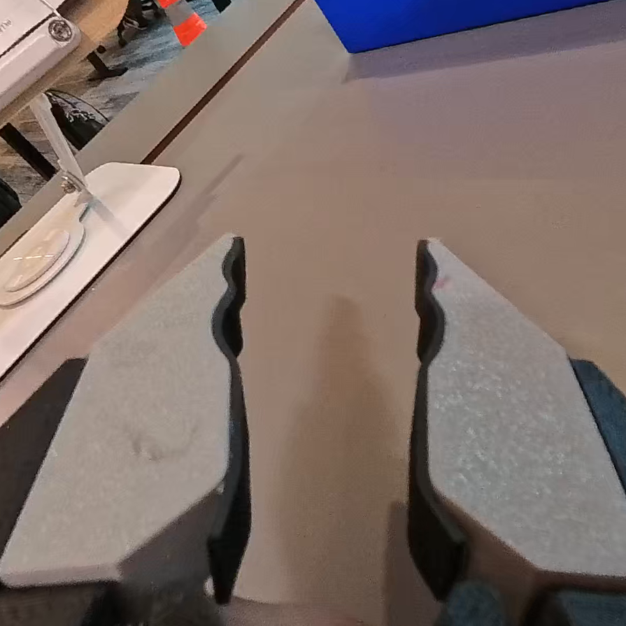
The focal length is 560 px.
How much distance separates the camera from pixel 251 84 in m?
0.478

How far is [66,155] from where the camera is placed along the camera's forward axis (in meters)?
0.429

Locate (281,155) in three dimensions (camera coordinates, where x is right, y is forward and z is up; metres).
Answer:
(-0.020, 0.368, 0.105)

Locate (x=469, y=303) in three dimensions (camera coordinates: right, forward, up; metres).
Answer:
(0.030, 0.106, 0.002)

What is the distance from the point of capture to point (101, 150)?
0.569 metres

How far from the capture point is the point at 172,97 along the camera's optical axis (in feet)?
1.841

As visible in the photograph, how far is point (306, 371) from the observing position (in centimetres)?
23.6

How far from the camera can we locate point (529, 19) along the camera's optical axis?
31.9 centimetres

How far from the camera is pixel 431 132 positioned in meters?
0.299

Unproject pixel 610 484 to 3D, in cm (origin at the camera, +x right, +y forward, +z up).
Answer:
(3.9, 7.2, -2.2)

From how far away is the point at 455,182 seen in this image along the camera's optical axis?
262 mm

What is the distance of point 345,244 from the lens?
10.82 inches
